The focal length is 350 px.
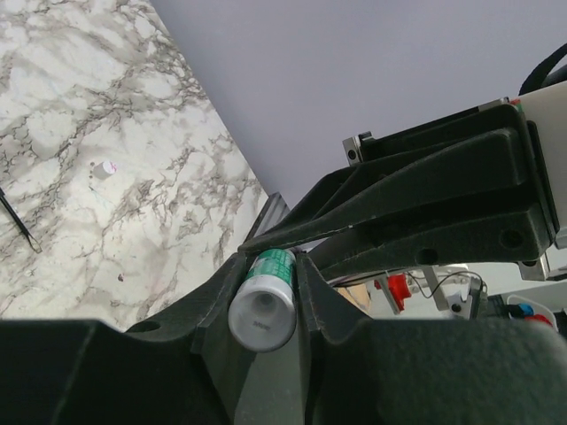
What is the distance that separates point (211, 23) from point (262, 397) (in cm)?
73.7

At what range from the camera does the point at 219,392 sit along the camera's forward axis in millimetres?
83

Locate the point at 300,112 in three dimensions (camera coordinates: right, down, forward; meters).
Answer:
(0.032, -0.231, 0.771)

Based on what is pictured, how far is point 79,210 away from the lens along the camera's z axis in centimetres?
42.3

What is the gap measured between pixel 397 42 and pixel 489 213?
0.628 m

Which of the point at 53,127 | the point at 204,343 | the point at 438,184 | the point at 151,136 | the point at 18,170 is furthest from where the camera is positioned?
the point at 151,136

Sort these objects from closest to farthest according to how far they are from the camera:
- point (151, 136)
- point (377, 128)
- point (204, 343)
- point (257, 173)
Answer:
point (204, 343), point (151, 136), point (377, 128), point (257, 173)

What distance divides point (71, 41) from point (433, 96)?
25.05 inches

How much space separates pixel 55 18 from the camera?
0.481m

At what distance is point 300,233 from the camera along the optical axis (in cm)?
15.7

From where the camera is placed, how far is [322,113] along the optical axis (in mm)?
761

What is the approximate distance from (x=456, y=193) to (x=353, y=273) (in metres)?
0.056

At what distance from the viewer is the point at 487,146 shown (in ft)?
0.422

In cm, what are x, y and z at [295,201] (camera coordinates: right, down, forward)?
(2.3, -4.0, 90.7)

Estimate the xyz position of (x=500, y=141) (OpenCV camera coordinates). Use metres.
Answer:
(0.078, -0.028, 0.126)

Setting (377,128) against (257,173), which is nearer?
(377,128)

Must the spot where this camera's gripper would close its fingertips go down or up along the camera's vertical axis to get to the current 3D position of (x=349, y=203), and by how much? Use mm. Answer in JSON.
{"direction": "up", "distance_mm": 25}

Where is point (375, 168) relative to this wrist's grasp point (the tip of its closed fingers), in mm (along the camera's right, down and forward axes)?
(52, -44, 29)

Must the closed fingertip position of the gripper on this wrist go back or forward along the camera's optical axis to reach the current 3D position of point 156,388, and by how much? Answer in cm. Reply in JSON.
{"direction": "back", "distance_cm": 9.6}

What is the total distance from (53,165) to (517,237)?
18.44 inches

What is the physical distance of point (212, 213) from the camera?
65.3cm

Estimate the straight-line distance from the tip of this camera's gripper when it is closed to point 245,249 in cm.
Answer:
1.7

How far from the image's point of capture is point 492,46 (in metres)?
0.625

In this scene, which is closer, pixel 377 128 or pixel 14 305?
pixel 14 305

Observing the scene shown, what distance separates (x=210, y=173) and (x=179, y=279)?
9.39 inches

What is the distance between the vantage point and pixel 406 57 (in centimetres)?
66.6

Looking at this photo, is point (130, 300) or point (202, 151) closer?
point (130, 300)
